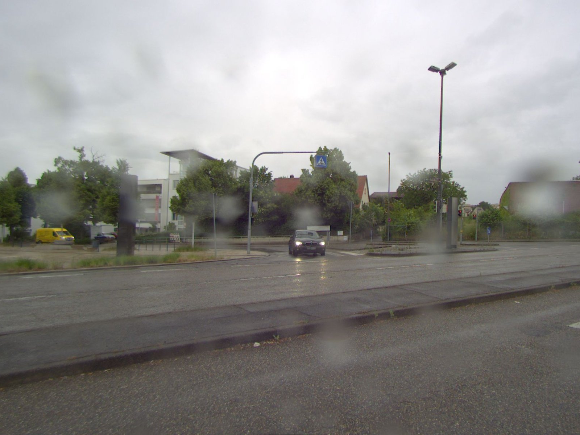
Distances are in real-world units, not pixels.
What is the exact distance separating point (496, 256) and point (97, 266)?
1567 cm

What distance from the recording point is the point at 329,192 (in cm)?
4125

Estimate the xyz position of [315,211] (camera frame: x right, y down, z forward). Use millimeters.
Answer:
(3310, -787, 46077)

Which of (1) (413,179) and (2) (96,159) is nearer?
(2) (96,159)

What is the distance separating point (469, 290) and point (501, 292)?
34.0 inches

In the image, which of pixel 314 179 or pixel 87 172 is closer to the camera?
pixel 314 179

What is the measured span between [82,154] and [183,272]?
58080 mm

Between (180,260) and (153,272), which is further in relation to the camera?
(180,260)

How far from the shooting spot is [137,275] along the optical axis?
32.1 feet

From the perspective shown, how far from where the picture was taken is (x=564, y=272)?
31.5 feet

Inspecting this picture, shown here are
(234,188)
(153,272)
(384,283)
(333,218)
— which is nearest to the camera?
(384,283)

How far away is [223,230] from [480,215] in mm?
32459

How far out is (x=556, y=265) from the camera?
10938 millimetres

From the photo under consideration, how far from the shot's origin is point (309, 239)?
754 inches

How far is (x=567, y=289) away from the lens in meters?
7.83

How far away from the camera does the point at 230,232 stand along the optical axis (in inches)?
1962

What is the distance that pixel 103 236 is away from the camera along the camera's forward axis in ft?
199

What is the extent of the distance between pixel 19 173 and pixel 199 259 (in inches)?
2811

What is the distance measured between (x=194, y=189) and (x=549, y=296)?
2416 cm

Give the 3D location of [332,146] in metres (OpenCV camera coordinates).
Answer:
(5.32, -8.41, 44.32)

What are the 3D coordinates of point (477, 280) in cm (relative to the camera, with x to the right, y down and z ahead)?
(429, 138, 809)

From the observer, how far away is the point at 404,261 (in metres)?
13.3

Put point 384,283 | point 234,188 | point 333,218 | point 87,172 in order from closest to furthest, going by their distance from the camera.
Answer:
point 384,283
point 333,218
point 234,188
point 87,172
